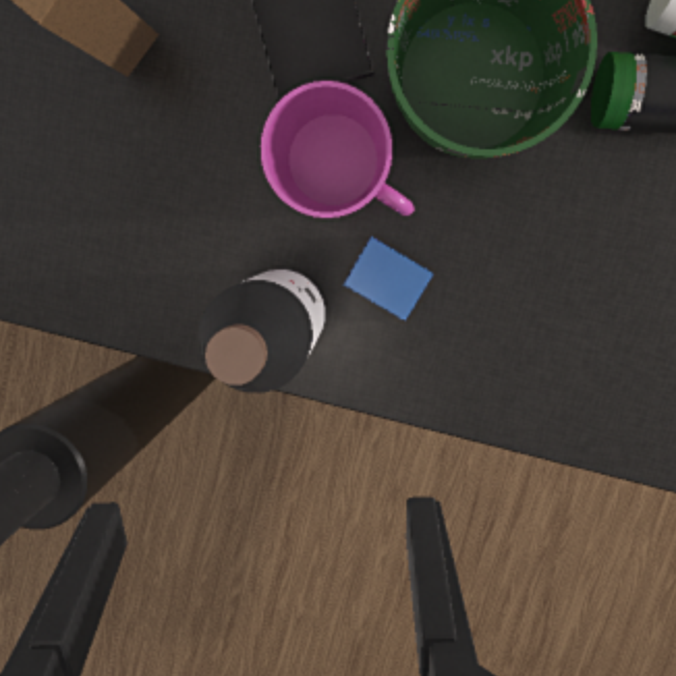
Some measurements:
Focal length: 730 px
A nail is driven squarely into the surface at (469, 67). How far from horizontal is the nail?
90°.
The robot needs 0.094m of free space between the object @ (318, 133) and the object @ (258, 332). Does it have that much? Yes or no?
No.
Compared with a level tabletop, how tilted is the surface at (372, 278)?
0°.
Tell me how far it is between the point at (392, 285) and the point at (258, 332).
0.186m.
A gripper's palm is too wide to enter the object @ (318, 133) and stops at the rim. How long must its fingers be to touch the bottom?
0.075m.
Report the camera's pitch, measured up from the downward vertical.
9°.
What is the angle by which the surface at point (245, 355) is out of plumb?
90°.
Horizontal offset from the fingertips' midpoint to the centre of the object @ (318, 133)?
0.114m.
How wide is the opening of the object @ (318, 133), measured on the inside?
0.079m.
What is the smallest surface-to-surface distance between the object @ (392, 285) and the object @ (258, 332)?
0.020m.
